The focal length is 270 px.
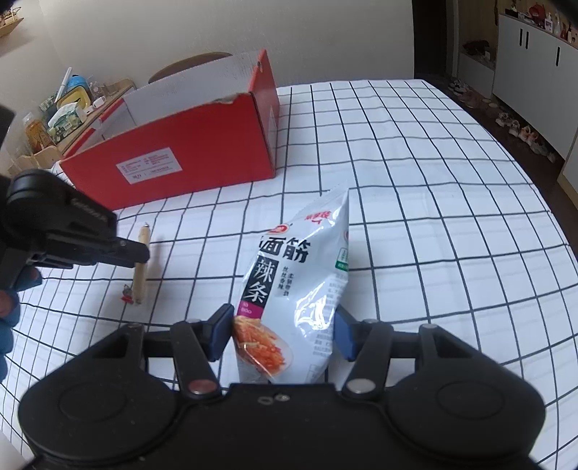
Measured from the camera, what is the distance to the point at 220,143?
0.251 metres

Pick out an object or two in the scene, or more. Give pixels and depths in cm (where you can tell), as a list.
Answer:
- blue sleeve (9, 315)
- box (180, 158): 26.4 cm
- small red scrap (126, 297): 23.2 cm
- cluttered sideboard (69, 108)
- sausage (139, 266): 21.8 cm
- white spicy-strip bag (300, 266): 13.6 cm

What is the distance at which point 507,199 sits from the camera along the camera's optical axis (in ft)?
0.705

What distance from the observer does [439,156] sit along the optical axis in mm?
271

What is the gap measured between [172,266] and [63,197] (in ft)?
0.462

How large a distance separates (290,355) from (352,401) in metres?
0.071

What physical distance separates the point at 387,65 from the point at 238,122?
3.603 ft

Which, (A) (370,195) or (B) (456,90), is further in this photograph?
(B) (456,90)

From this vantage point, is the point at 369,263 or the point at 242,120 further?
the point at 242,120

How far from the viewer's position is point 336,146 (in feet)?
1.021

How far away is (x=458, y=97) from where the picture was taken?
5.838 ft

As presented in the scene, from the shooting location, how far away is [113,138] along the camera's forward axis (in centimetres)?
23.0

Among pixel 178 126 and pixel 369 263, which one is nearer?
pixel 369 263

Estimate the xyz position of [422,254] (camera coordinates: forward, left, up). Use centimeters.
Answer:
(20.2, -11.5, -0.7)

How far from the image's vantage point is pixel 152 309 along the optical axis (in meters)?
0.220

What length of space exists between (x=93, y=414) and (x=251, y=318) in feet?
0.302

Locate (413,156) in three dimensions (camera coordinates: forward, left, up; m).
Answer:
(0.277, -0.152, 0.105)

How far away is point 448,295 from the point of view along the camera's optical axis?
176 millimetres
